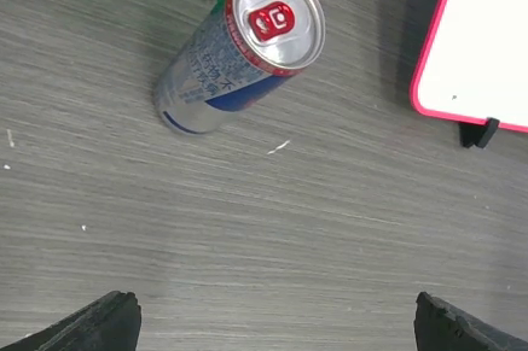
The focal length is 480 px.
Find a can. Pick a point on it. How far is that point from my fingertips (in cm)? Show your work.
Where the fingertips would meet: pixel (275, 302), depth ≈ 14.9 cm
Can: pixel (262, 35), depth ≈ 22.2 cm
Ahead = object depth − fingertip depth = 22.2 − 14.9 = 7.3 cm
Right of the fingertips ≈ -0.8 cm
Down from the fingertips ≈ -11.6 cm
Total distance = √(ahead² + right² + down²) = √(7.3² + (-0.8)² + (-11.6)²) = 13.7 cm
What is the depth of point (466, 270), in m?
0.48
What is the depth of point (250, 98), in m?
0.26
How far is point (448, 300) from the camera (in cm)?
46.5
